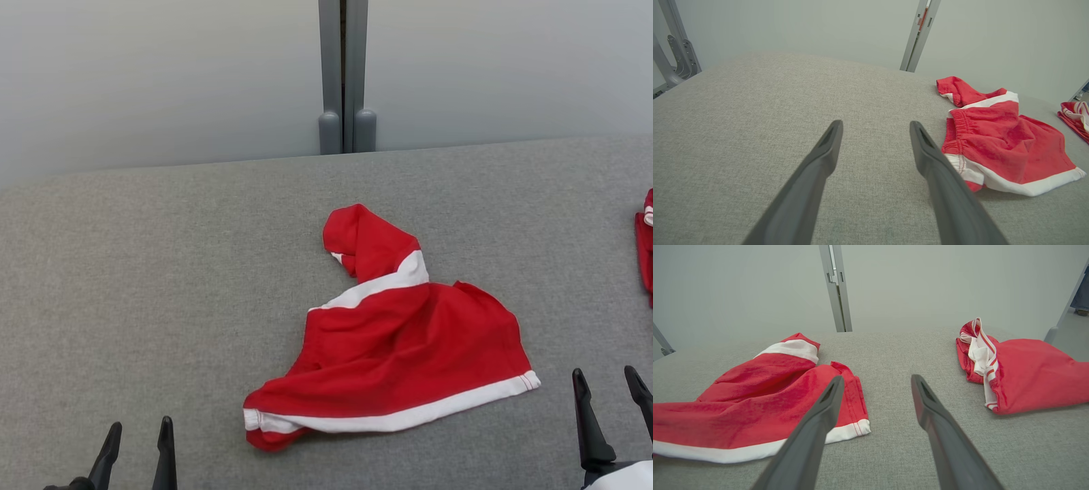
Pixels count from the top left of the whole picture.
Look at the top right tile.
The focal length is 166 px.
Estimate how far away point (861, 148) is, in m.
0.218
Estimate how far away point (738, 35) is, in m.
0.706
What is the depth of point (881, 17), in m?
0.670
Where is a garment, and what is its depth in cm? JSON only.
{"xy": [997, 143], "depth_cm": 19.9}
